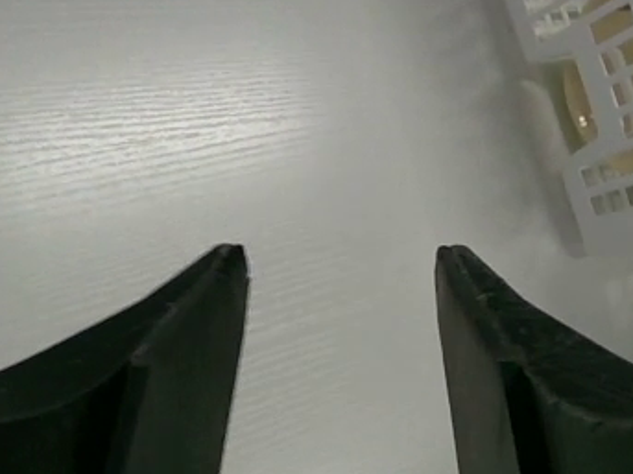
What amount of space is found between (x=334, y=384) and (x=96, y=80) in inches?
7.52

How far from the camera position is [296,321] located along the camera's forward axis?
0.372 meters

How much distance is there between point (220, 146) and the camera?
0.373m

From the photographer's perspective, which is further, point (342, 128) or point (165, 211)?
point (342, 128)

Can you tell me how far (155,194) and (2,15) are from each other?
0.356ft

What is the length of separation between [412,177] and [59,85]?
200mm

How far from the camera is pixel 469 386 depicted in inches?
4.24

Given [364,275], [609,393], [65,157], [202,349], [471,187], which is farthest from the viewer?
[471,187]

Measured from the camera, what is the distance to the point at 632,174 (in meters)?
0.405

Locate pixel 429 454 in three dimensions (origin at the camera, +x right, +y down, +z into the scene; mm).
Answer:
(60, 115, 390)

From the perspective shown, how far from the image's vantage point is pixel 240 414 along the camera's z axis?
1.146ft

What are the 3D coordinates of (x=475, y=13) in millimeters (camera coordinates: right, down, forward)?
(109, -154, 481)

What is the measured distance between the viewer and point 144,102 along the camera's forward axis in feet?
1.179

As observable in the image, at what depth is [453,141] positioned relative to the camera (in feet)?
1.465

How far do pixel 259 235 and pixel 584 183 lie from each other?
0.714 ft

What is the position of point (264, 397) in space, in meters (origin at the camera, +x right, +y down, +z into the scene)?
(-0.024, 0.076, 0.356)

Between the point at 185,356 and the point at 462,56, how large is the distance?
1.320 ft

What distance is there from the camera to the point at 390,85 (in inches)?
17.06

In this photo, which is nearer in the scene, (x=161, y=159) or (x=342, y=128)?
(x=161, y=159)

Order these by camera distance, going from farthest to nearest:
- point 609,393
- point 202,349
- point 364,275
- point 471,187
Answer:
point 471,187 → point 364,275 → point 202,349 → point 609,393

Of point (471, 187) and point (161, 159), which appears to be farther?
point (471, 187)

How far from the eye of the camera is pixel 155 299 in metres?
0.115

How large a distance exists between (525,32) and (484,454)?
1.432 feet
